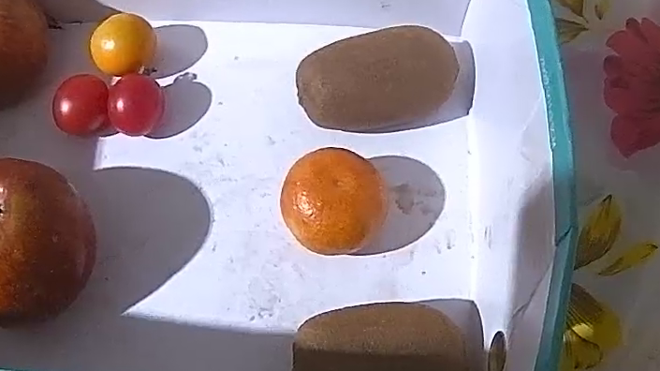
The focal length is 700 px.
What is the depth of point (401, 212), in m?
0.314
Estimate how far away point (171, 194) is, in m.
0.312
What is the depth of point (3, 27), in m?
0.287
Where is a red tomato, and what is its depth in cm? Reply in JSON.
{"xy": [82, 98], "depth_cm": 30.6}
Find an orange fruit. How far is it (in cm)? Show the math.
Position in the image: (332, 200)
Edge pixels: (333, 147), (333, 254)
Apparent span = 254 - 147 = 107 px
Actual span ≈ 4.4 cm
Distance from the camera = focal length * actual span / apparent span = 700 * 4.4 / 107 = 28.8 cm
